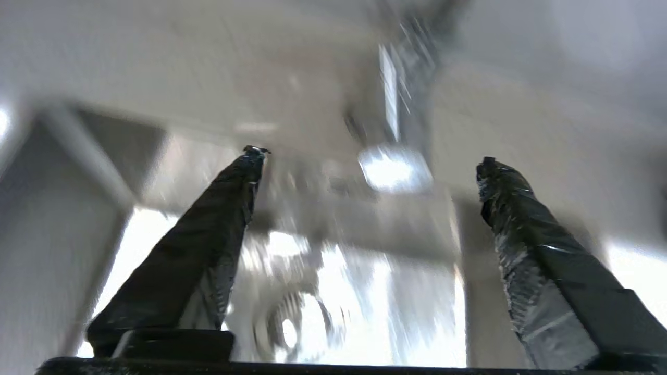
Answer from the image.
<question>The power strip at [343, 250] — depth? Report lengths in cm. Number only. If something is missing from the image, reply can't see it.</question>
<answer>can't see it</answer>
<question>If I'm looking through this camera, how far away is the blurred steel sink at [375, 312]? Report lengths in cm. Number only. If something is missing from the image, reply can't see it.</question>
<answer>46.9</answer>
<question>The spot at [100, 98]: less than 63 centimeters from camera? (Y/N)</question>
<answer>Y</answer>
